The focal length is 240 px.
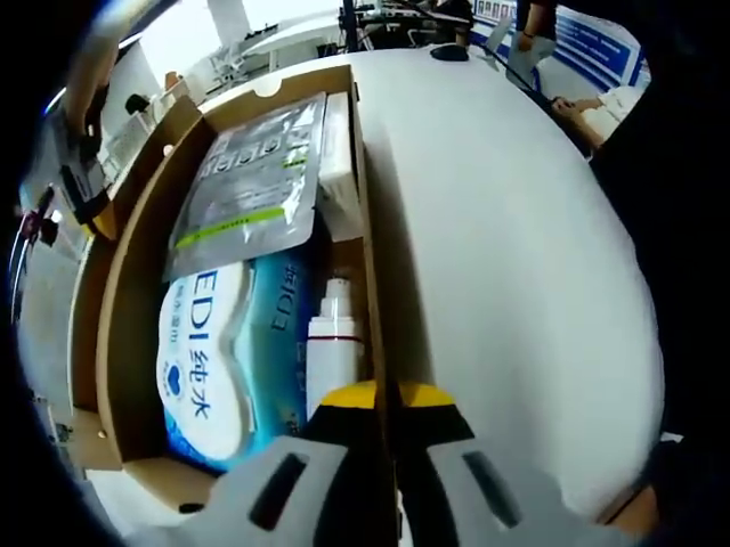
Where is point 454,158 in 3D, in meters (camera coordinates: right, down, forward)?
(0.079, -0.123, 0.224)

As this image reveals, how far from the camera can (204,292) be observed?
0.326 ft

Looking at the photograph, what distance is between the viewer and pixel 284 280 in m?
0.12

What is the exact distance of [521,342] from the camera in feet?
0.48

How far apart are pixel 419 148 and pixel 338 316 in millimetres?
200

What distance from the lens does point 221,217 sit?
116 mm

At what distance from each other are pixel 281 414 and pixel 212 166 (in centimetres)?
18.2

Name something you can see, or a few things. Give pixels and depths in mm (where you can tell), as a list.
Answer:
- shiny foil pouch [253,182]: 124 mm
- glossy plastic wipes pack [222,365]: 84 mm
- shoe box [368,228]
- smooth white desk [513,262]: 174 mm

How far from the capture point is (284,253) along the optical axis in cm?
12.2

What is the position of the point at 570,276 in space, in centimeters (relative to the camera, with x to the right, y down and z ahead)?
(17.3, 0.0, 16.6)

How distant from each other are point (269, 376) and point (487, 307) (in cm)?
14.6

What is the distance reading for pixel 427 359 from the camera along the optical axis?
147mm

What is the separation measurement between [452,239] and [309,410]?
0.16m

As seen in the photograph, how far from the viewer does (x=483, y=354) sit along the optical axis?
0.480 ft

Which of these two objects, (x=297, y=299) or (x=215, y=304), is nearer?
(x=215, y=304)

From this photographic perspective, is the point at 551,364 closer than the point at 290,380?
No

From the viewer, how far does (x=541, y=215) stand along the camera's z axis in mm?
192

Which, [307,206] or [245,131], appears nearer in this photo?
[307,206]
